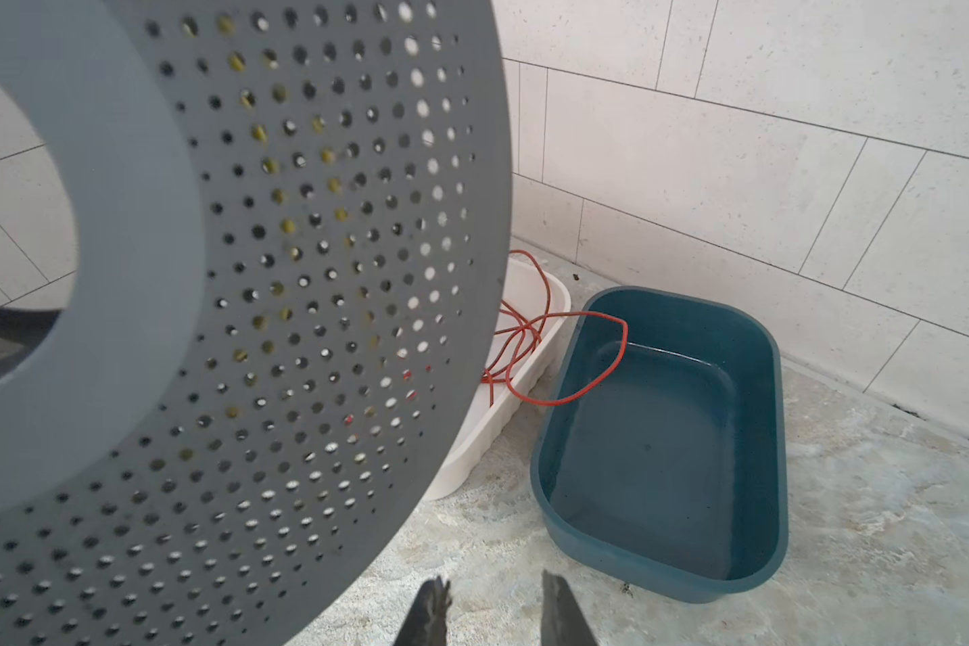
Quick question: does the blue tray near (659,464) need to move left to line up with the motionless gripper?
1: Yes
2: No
1
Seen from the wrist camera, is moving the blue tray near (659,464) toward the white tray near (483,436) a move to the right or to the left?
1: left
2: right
1
